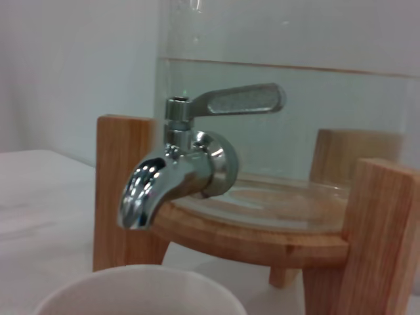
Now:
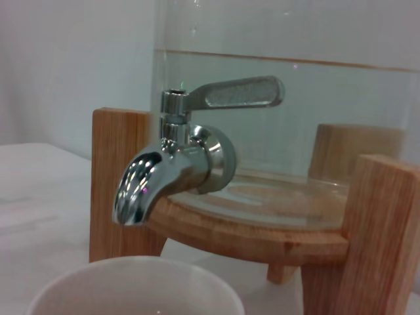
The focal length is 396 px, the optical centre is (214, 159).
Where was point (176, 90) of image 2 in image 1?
[180, 98]
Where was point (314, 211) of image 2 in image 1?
[314, 214]
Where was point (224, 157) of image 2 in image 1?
[227, 162]
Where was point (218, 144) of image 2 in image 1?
[221, 149]
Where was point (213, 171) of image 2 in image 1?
[216, 176]
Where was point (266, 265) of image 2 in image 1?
[268, 268]
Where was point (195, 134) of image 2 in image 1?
[198, 140]
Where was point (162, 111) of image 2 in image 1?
[166, 118]
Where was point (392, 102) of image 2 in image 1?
[390, 107]
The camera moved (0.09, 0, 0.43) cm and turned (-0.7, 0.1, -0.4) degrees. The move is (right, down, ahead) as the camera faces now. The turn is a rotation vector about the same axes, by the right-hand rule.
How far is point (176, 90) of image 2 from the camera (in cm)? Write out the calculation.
In image 1: (180, 98)
Lens distortion: small
Corrected for the turn = (180, 98) rotated by (0.7, -0.1, 0.4) degrees = (180, 93)
Disparity in x = 180 - 176 = 4 px, too small to triangulate
Depth: about 16.4 cm
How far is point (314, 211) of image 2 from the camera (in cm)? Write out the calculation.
In image 1: (314, 214)
Lens distortion: small
Corrected for the turn = (314, 214) rotated by (0.7, -0.1, 0.4) degrees = (313, 210)
Disparity in x = 313 - 314 = -1 px, too small to triangulate
Depth: about 19.3 cm
